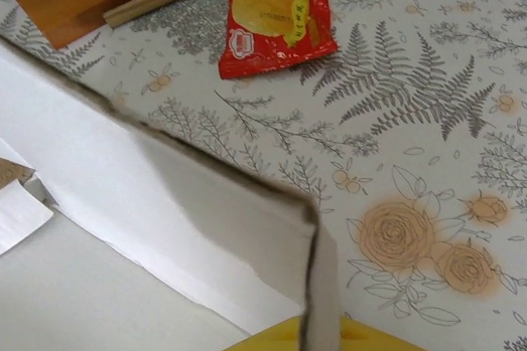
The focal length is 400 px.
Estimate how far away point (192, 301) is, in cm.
20.9
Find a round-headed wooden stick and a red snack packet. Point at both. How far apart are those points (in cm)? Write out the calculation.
Round-headed wooden stick: pixel (127, 11), depth ≈ 30.8 cm
Red snack packet: pixel (280, 13), depth ≈ 29.1 cm
Difference in the image plane ≈ 12.3 cm
Depth difference = 30.8 - 29.1 = 1.7 cm
Total distance = √(difference in the image plane² + depth difference²) = √(12.3² + 1.7²) = 12.4 cm
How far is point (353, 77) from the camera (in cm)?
27.8
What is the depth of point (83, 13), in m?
0.300
